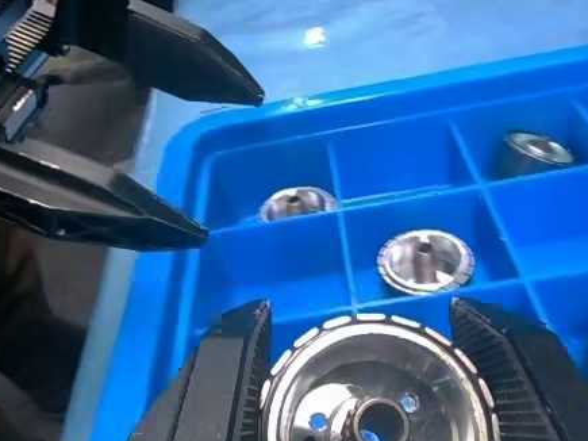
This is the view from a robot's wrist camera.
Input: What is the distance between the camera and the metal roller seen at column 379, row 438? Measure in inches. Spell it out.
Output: three inches
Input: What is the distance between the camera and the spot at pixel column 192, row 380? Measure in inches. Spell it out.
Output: three inches
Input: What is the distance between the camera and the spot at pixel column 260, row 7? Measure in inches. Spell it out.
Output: twenty inches
